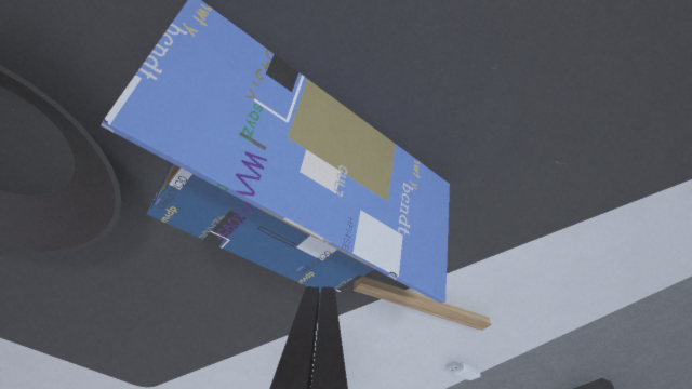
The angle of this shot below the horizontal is 46°.
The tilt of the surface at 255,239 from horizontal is 0°.
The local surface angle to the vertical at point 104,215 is 52°.
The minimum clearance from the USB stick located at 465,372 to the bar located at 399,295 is 7.5 centimeters.
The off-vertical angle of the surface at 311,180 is 16°.
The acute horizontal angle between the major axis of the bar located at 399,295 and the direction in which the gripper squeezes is 30°.
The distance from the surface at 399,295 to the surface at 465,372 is 16.7 centimeters.
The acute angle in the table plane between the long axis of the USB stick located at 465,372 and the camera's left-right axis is 41°.
